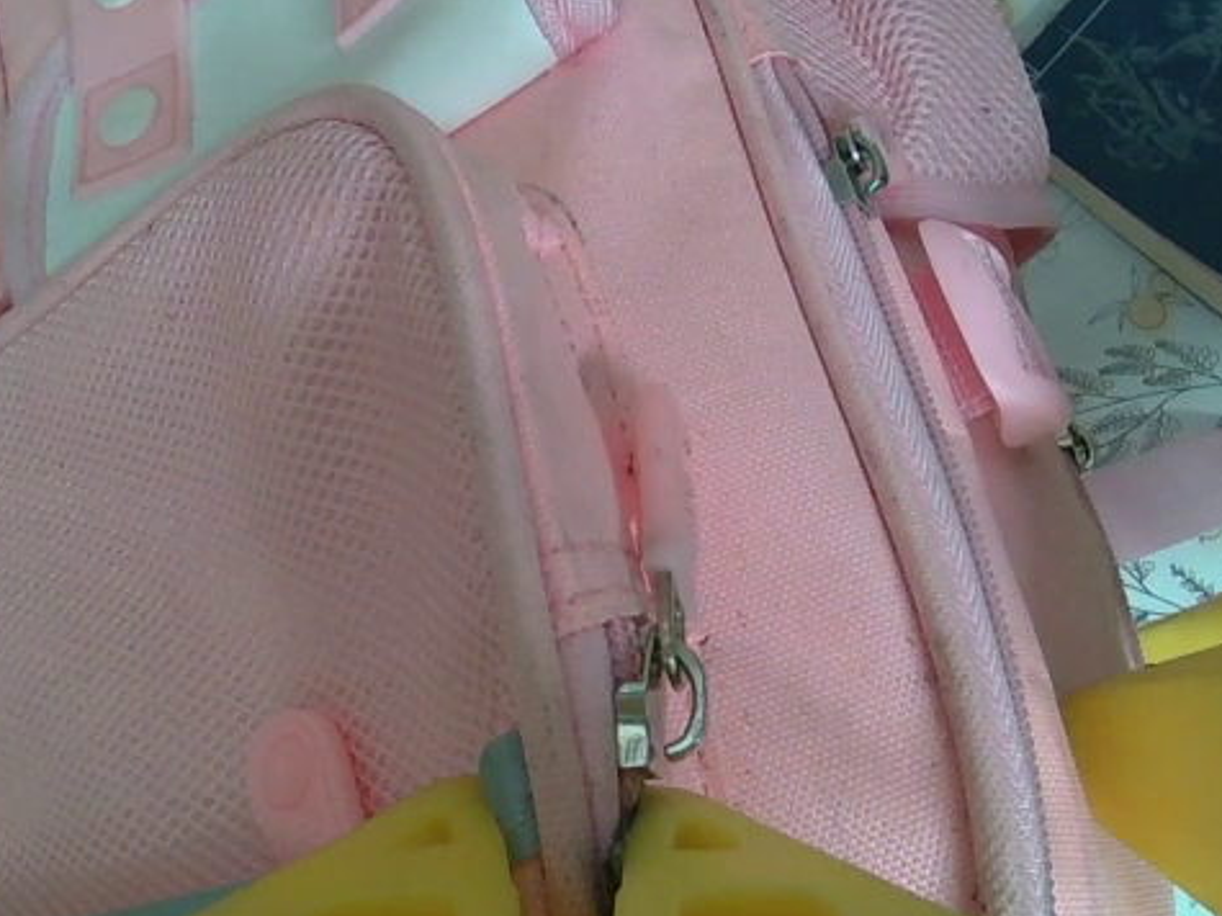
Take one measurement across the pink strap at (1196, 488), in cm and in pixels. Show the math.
Real span ≈ 2.7 cm
Edges: (1179, 440), (1211, 529)
Apparent span = √((1211 - 1179)² + (529 - 440)²) = 95 px
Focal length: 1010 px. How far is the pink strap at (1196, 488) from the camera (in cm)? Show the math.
Distance from the camera = focal length × real span / apparent span = 1010 × 2.7 / 95 = 28.7 cm
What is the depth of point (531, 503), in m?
0.097
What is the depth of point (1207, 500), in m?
0.287
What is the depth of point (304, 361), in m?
0.120
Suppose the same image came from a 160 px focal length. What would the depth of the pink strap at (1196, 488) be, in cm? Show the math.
Distance from the camera = focal length × real span / apparent span = 160 × 2.7 / 95 = 4.5 cm
